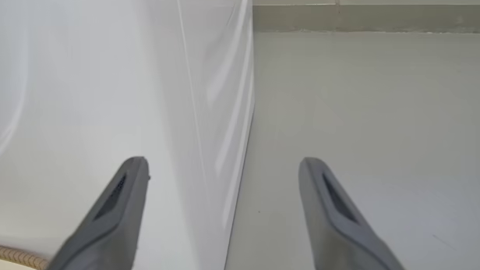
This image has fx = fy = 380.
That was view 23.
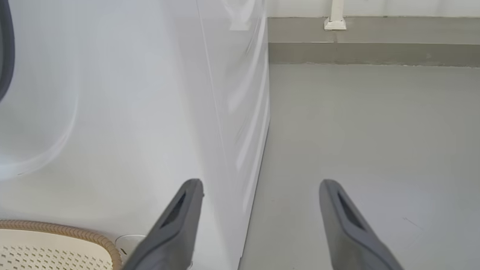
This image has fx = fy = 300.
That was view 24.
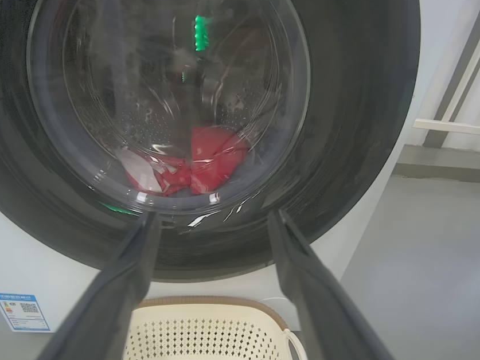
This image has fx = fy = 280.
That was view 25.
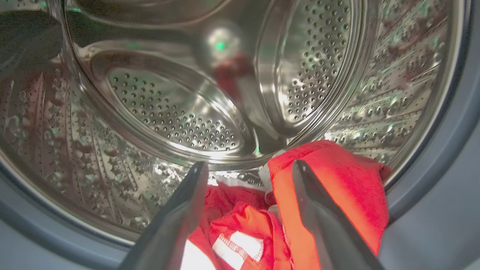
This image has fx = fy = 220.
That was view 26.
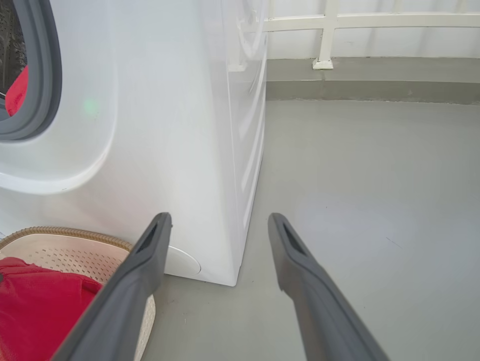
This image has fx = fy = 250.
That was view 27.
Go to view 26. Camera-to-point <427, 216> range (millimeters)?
That's 116mm.
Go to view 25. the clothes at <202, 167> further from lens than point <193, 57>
Yes
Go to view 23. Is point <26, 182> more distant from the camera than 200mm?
Yes
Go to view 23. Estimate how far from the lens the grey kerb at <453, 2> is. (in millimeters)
957mm.
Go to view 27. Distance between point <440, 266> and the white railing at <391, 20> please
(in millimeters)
My estimate is 850mm.
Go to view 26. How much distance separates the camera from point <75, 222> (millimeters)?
The depth is 196mm.
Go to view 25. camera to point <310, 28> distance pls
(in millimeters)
The depth is 275mm.
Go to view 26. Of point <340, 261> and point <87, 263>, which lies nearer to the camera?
Going with point <340, 261>.
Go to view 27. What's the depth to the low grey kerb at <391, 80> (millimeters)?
That's 925mm.
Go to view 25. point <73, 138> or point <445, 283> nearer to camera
That's point <73, 138>.
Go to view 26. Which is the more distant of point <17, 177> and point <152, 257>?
Point <17, 177> is the more distant one.
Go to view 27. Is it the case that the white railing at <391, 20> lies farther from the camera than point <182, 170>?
Yes
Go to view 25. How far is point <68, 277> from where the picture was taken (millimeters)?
Maybe 411mm.
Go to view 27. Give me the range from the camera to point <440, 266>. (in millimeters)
483mm.
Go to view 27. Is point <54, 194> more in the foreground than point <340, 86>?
Yes
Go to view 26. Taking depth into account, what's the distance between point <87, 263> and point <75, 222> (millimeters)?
Just about 41mm.
